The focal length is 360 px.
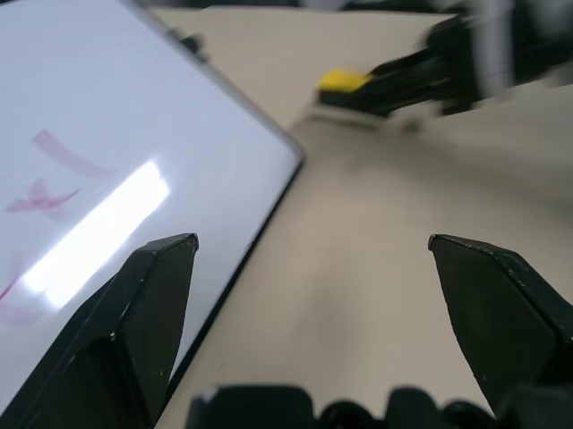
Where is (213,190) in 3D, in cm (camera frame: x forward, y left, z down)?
(21.5, 4.4, -1.6)

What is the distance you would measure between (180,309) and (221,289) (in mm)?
105

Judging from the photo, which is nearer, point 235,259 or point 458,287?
point 458,287

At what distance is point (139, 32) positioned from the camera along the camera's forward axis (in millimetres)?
235

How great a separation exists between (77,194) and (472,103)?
251 mm

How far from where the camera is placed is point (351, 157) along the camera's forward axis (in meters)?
0.283

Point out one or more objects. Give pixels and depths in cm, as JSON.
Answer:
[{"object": "eraser", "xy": [345, 80], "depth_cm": 30.4}]

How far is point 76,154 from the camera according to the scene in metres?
0.180

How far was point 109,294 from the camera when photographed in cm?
6.5

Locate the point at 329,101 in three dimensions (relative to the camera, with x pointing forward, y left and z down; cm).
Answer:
(31.4, -3.9, -10.3)

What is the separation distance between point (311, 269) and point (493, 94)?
0.165 m

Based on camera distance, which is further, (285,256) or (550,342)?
(285,256)

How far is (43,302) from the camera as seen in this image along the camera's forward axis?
0.482 feet

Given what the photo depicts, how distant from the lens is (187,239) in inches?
3.73

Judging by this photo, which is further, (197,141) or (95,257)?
(197,141)

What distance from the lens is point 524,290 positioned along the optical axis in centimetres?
6.6

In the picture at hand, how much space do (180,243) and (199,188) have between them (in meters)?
0.127

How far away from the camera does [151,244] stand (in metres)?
0.084
